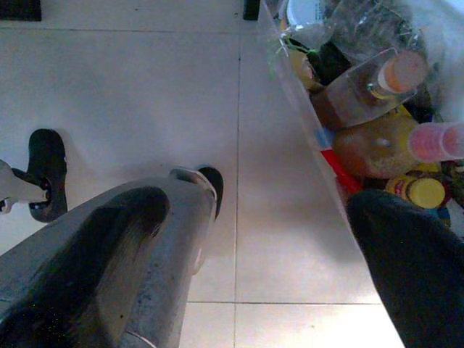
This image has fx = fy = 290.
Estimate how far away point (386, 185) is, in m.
0.365
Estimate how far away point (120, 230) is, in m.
0.071
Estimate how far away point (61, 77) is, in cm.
58.9
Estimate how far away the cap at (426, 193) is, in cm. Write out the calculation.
True size ≈ 4.3 cm
Edges: (408, 193), (444, 193)
Apparent size = 444 − 408 = 36 px
Depth = focal length × true size / apparent size = 290 × 4.3 / 36 = 34.6 cm
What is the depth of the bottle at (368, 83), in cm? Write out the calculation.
True size ≈ 6.2 cm
Edges: (359, 65), (384, 113)
Apparent size = √((384 − 359)² + (113 − 65)²) = 54 px
Depth = focal length × true size / apparent size = 290 × 6.2 / 54 = 33.3 cm
